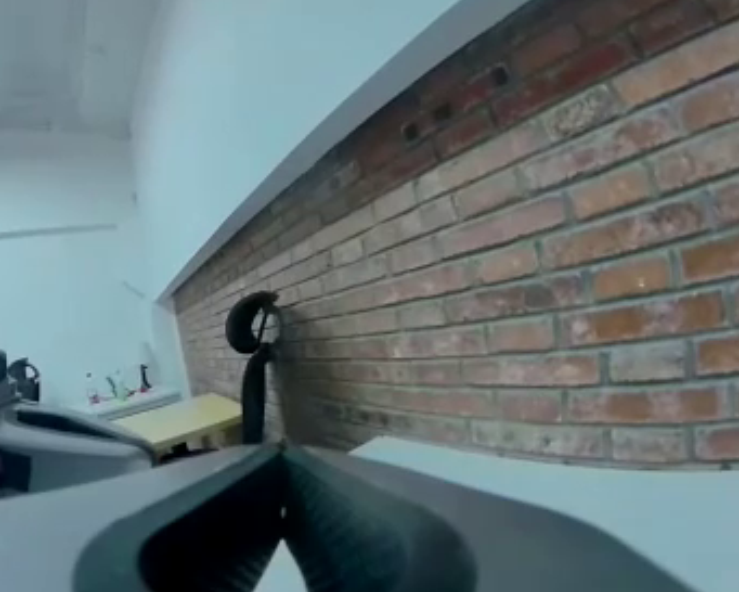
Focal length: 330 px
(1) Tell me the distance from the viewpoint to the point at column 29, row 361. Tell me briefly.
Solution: The point at column 29, row 361 sits about 139.2 cm away.
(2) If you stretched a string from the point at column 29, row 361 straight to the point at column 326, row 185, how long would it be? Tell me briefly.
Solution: Approximately 224.8 cm.
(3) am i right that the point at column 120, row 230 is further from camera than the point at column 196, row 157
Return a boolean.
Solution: True
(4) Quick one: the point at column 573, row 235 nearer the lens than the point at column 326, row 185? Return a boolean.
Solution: True
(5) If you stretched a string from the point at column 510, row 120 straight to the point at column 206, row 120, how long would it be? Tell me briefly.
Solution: About 95.9 cm apart.
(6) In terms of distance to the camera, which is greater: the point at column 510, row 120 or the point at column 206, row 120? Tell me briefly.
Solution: My answer is the point at column 206, row 120.
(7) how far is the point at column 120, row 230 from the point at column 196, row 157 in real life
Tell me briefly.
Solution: The distance is about 150.6 cm.
